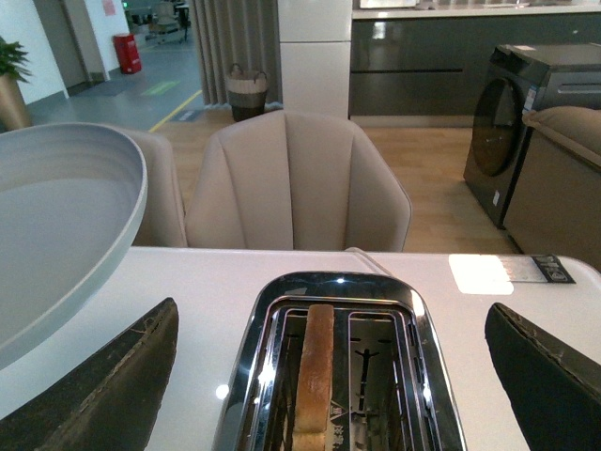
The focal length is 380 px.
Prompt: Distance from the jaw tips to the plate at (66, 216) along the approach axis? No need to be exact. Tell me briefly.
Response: Something like 6 in.

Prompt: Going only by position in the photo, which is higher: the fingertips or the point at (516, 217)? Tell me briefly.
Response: The point at (516, 217) is higher in the photo.

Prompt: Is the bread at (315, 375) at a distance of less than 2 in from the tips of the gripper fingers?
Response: no

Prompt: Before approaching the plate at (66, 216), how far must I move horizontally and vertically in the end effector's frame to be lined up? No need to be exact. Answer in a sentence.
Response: In the gripper's own frame, pointing the fingers straight at the plate at (66, 216) calls for a shift of 7 in left and 2 in down.

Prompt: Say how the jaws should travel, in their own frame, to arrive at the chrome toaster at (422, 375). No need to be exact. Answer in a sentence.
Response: It's 3 in right, 6 in down and 4 in forward in the gripper's frame.

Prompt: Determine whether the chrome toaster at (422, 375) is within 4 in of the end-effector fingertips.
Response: no

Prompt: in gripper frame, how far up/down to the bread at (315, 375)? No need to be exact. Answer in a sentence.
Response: The up/down offset of the bread at (315, 375) from the tool axis, in the gripper frame, is 4 in down.

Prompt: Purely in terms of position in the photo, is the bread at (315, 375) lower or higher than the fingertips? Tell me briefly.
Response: In the photo, the bread at (315, 375) appears lower than the fingertips.

